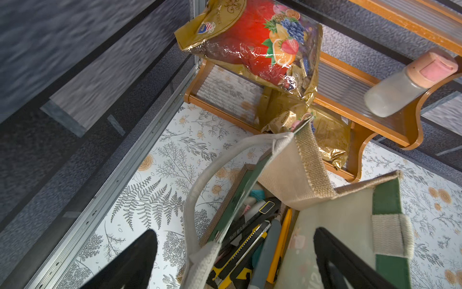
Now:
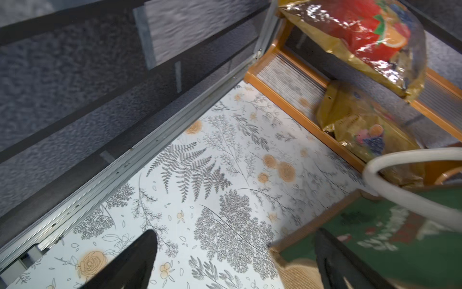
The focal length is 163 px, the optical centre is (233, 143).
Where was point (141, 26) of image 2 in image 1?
[55, 114]
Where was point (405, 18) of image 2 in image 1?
[296, 31]
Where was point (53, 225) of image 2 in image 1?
[40, 286]
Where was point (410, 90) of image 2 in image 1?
[307, 96]
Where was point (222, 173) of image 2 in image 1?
[179, 197]
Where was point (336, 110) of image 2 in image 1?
[271, 109]
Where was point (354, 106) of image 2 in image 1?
[285, 102]
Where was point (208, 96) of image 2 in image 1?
[156, 125]
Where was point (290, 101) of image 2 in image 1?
[233, 108]
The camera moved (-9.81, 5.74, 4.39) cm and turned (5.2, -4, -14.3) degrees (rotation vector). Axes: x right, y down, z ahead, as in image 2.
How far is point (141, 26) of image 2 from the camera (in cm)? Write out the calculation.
Same point in image 1: (55, 114)
Lens distortion: small, but non-square pixels can throw off triangulation
Depth by eye ≈ 19.0 cm
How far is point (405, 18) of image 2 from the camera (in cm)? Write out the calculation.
Same point in image 1: (296, 31)
Lens distortion: small, but non-square pixels can throw off triangulation
Depth by eye ≈ 25.6 cm
